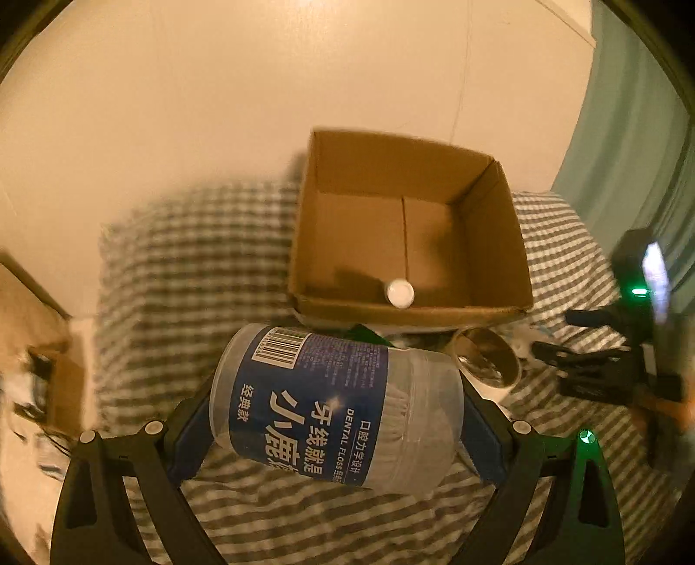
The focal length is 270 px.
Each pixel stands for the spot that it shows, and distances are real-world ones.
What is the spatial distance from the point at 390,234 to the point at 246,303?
188 mm

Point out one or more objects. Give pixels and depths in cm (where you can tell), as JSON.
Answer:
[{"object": "open cardboard box", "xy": [408, 311], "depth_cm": 18.6}, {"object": "clear dental floss jar", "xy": [335, 404]}, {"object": "teal curtain", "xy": [630, 152]}, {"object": "tape roll", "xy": [487, 361], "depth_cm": 24.6}]

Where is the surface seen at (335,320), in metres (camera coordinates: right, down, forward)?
(-0.002, 0.018, 0.206)

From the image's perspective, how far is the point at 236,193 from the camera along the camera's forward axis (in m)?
0.29

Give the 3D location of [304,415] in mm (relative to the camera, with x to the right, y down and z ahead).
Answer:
(-11, 37, 78)

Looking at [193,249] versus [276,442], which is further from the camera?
[193,249]

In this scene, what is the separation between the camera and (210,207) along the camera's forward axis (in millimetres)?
275

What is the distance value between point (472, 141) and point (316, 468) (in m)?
0.46

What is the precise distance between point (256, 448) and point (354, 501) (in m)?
0.15

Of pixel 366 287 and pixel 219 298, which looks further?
pixel 366 287

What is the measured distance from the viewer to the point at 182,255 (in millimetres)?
254

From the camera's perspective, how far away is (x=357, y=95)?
0.874 ft

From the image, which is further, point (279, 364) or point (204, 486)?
point (204, 486)

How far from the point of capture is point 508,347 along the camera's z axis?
232 millimetres

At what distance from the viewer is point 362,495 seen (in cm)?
17.3

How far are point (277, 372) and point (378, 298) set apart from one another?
0.22 metres

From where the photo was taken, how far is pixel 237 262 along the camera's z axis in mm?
276

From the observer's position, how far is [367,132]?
0.23 meters
